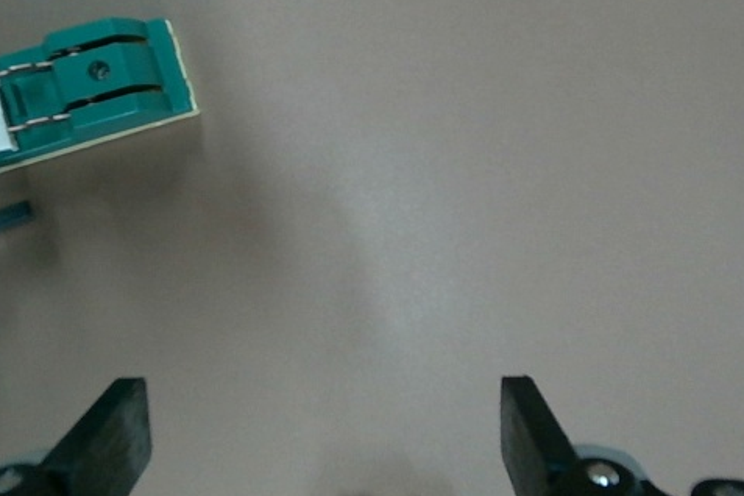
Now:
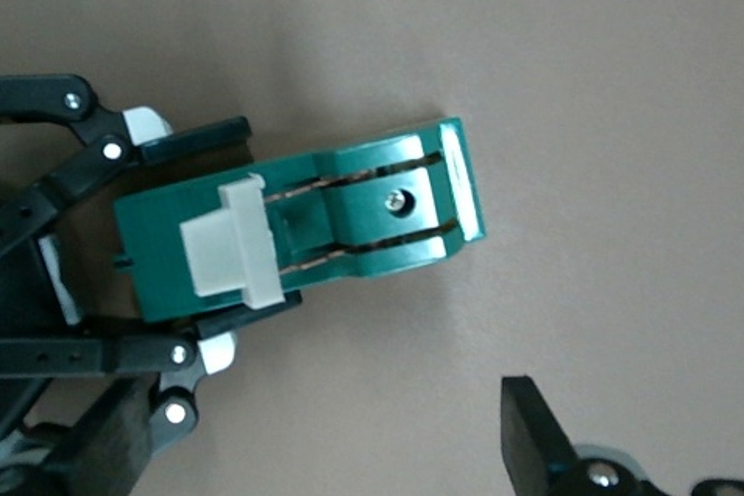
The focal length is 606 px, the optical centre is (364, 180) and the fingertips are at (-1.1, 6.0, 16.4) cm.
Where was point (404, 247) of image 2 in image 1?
[104, 103]
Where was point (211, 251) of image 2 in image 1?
out of view
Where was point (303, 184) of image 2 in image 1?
[26, 62]
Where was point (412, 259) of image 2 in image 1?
[111, 111]
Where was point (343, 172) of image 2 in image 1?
[53, 49]
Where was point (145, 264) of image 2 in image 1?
out of view
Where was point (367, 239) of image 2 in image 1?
[73, 99]
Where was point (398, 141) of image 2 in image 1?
[95, 24]
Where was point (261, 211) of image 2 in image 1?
out of view
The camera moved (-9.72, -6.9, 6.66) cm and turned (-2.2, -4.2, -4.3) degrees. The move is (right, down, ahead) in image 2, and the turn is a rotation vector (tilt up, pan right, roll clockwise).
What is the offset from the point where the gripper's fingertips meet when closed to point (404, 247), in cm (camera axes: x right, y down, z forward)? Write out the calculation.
Same point in image 1: (104, 103)
Lens distortion: small
Corrected for the turn = (104, 103) rotated by (2.2, 4.2, 4.3) degrees = (161, 64)
Parallax in x = 161 - 404 = -243 px
Pixels from centre = 161 - 364 = -203 px
Depth = (focal length × move right - pixels from centre × move ahead) / parallax = (606 × (-9.72) - (-203) × 6.66) / (-243) = (-5890.32 - (-1351.98)) / (-243) = -4538.34 / (-243) = 18.7 cm
Right of the camera = (x - centre x) × depth / focal length = (404 - 364) × 18.7 / 606 = 1.2 cm
Down from the camera = (y - centre y) × depth / focal length = (247 - 180) × 18.7 / 606 = 2.1 cm
From the fingertips = (right, down, depth) - fingertips = (1.2, 2.1, 18.7) - (-1.1, 6.0, 16.4) = (2.3, -3.9, 2.3) cm
Would the fingertips close on that exact spot? no
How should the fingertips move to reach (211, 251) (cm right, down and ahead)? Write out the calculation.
Same point in image 1: out of view, so can't triangulate
Depth by eye ≈ 17.6 cm
Right of the camera = (x - centre x) × depth / focal length = (211 - 364) × 17.6 / 606 = -4.4 cm
Down from the camera = (y - centre y) × depth / focal length = (251 - 180) × 17.6 / 606 = 2.1 cm
From the fingertips = (right, down, depth) - fingertips = (-4.4, 2.1, 17.6) - (-1.1, 6.0, 16.4) = (-3.3, -3.9, 1.2) cm
Would the fingertips close on that exact spot? no
